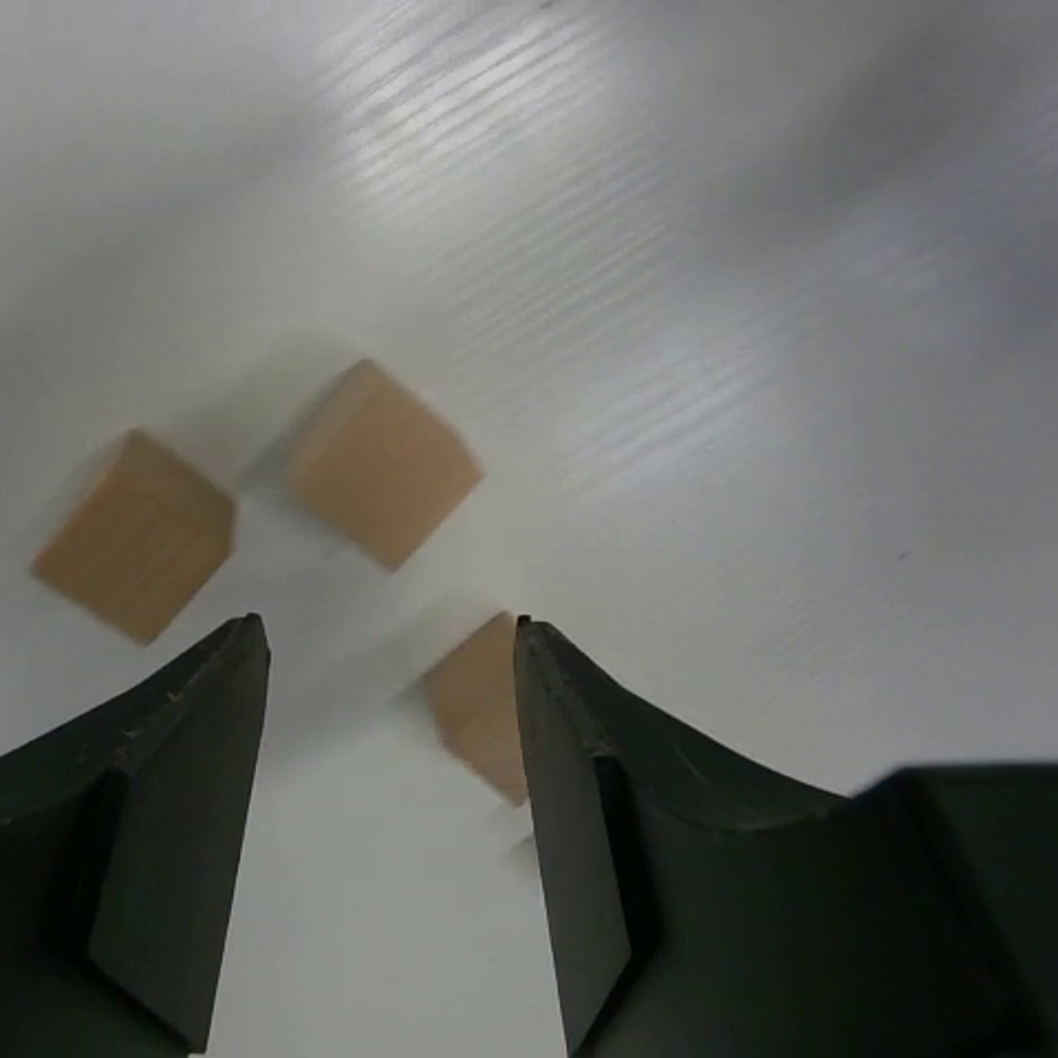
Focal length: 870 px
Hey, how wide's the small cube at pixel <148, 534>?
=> 2.9 centimetres
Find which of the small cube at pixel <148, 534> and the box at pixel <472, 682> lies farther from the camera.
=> the box
